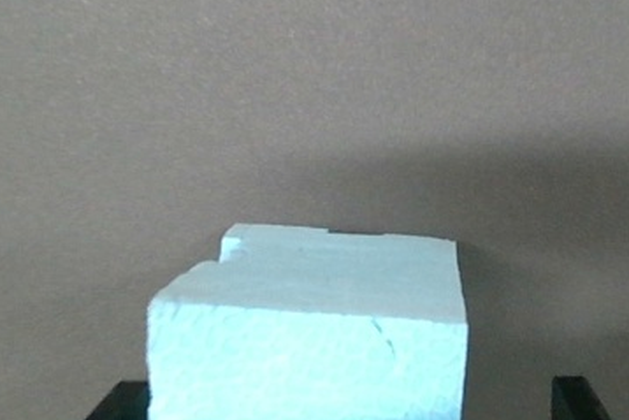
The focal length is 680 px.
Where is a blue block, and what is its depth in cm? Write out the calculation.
Pixel: (306, 355)
Edge pixels: (151, 402), (461, 402)
Span in the image = 461 − 151 = 310 px
Physical span ≈ 5.3 cm
Depth = focal length × physical span ÷ span in the image = 680 × 5.3 ÷ 310 = 11.6 cm
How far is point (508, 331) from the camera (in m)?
0.181
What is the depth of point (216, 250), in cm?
18.0
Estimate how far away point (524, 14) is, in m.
0.171
